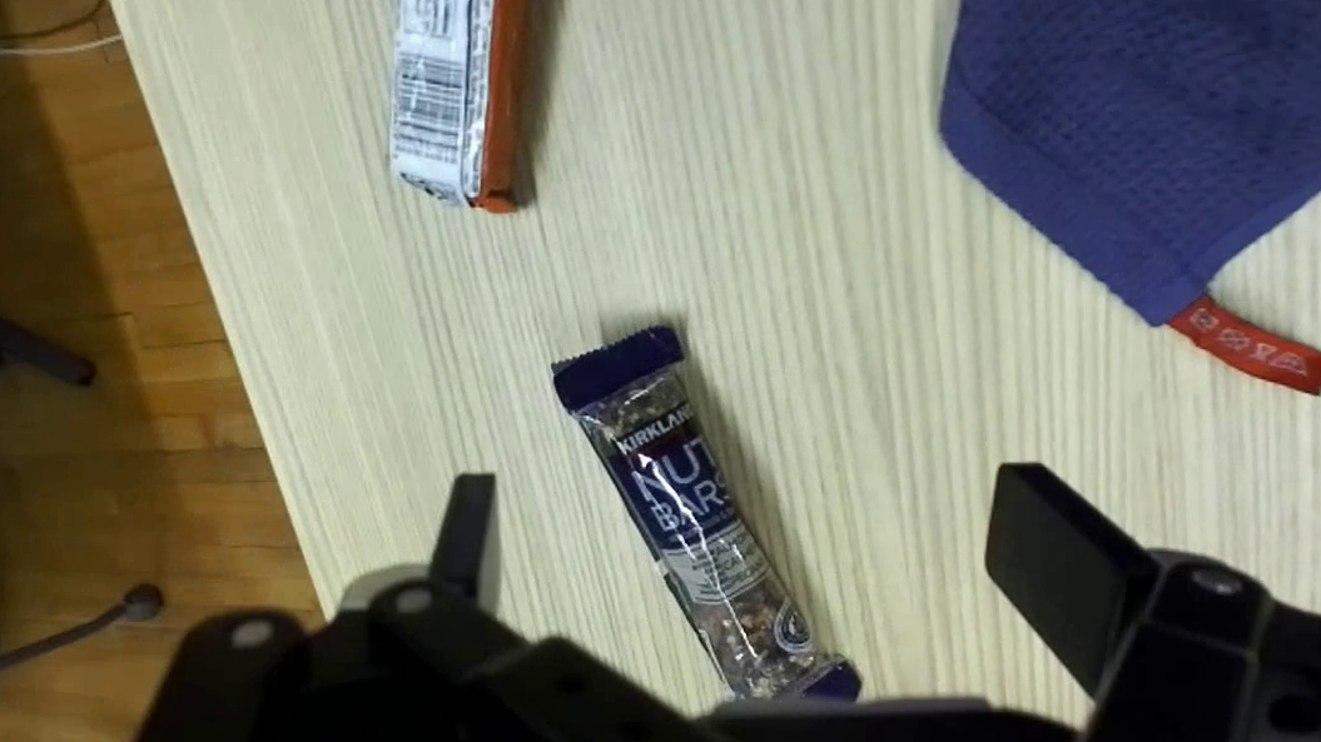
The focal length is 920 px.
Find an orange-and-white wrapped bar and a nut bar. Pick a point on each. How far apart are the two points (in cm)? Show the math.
Orange-and-white wrapped bar: pixel (447, 86), depth ≈ 30.0 cm
Nut bar: pixel (704, 512), depth ≈ 31.5 cm
Difference in the image plane ≈ 16.5 cm
Depth difference = 31.5 - 30.0 = 1.5 cm
Distance = √(difference in the image plane² + depth difference²) = √(16.5² + 1.5²) = 16.6 cm
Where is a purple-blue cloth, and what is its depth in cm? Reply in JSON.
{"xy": [1155, 111], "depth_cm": 24.2}
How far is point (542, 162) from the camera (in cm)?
32.1
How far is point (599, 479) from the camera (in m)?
0.36
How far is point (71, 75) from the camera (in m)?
1.29
